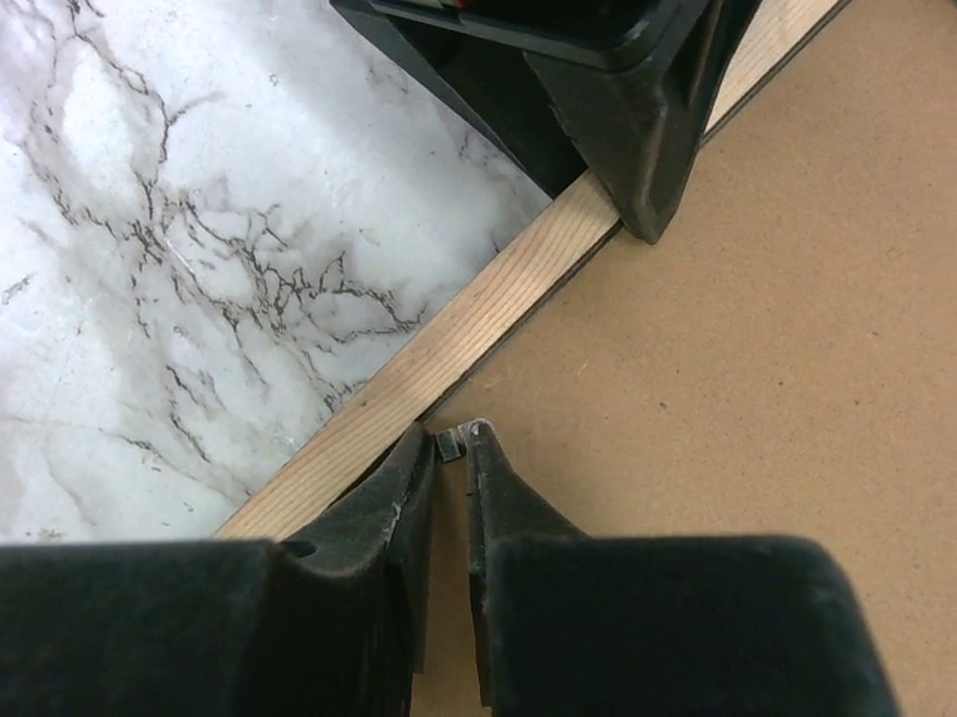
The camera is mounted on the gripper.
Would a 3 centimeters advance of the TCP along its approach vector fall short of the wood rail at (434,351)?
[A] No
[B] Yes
[A]
